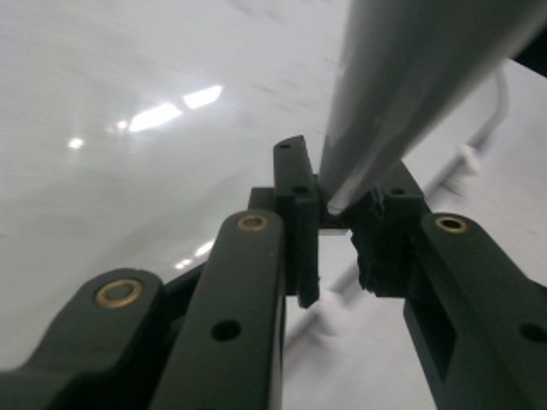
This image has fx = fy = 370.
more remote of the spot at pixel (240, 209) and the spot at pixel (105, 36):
spot at pixel (240, 209)
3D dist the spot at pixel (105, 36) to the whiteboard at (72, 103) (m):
0.026
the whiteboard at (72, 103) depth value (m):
0.121
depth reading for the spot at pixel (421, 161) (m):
0.230
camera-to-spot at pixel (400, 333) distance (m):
0.199
